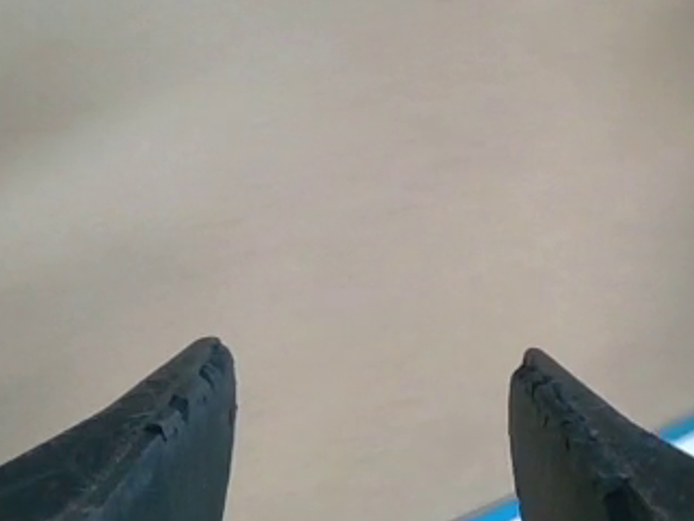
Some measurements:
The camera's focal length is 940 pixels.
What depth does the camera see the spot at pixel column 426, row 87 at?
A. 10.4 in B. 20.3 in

A

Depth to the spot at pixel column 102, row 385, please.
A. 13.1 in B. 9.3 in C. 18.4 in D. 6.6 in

B

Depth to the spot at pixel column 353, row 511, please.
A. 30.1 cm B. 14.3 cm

A

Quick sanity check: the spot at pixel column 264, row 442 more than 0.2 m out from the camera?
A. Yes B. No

A

